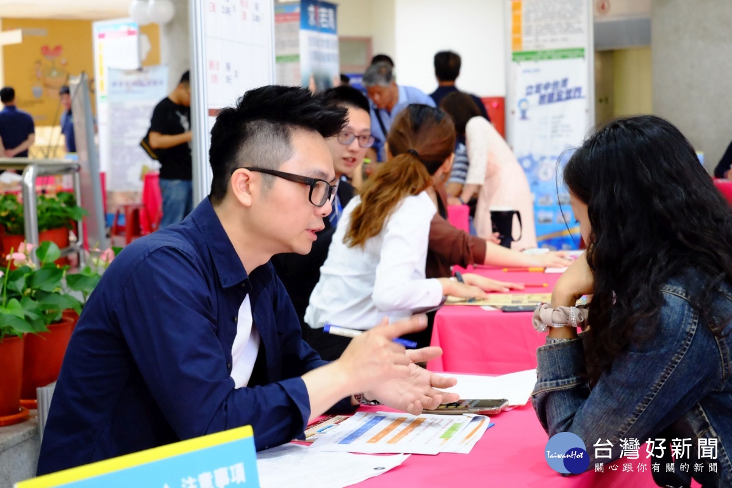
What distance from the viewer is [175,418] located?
4.02 feet

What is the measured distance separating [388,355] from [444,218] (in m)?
2.08

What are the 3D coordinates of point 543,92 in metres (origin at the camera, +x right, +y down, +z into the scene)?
(1.49, -1.27, 6.67)

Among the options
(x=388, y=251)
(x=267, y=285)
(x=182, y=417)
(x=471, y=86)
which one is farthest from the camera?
(x=471, y=86)

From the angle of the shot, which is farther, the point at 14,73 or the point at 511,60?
the point at 14,73

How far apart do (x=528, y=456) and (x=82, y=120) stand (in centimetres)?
508

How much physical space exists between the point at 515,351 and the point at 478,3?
357 inches

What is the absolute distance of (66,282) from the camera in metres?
2.37

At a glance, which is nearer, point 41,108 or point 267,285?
point 267,285

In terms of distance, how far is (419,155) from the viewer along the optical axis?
2.88 m

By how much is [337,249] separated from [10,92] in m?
7.47

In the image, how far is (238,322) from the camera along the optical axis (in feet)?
4.76

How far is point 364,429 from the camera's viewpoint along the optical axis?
56.7 inches

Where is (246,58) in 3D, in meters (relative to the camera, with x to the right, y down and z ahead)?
(-0.41, -0.64, 2.74)

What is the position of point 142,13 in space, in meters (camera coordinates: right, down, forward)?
(-2.01, -2.08, 7.19)

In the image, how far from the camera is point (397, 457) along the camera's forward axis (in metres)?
1.27

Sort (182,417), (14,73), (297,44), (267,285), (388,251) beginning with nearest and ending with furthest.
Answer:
(182,417), (267,285), (388,251), (297,44), (14,73)

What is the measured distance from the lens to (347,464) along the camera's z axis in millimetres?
1254

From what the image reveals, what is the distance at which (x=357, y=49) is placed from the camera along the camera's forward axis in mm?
12531

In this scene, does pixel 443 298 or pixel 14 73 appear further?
pixel 14 73

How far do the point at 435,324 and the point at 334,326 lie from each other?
1.10 feet

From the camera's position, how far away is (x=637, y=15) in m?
7.75

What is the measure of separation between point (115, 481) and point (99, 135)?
9241 millimetres
